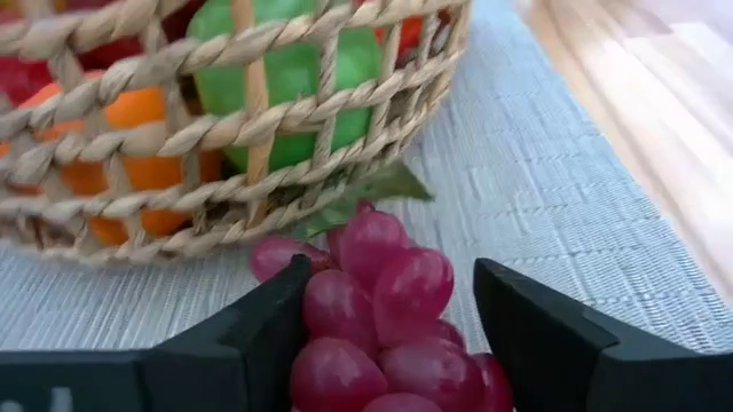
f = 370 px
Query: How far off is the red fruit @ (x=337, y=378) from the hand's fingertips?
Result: 0.040 metres
